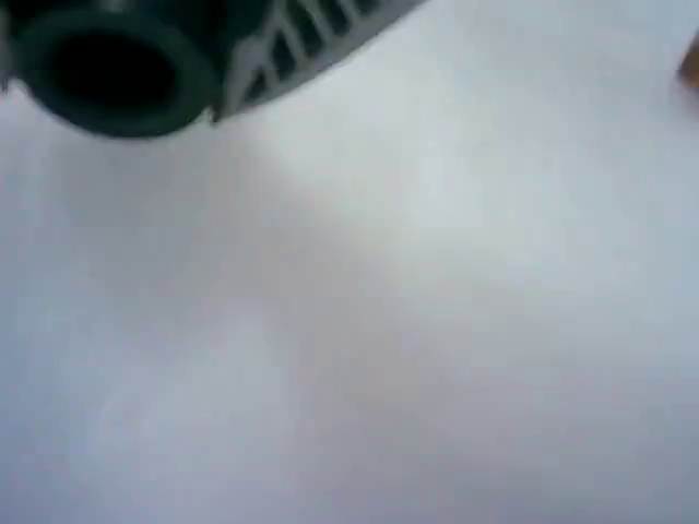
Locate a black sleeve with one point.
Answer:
(110, 71)

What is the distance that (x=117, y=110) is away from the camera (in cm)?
8.3
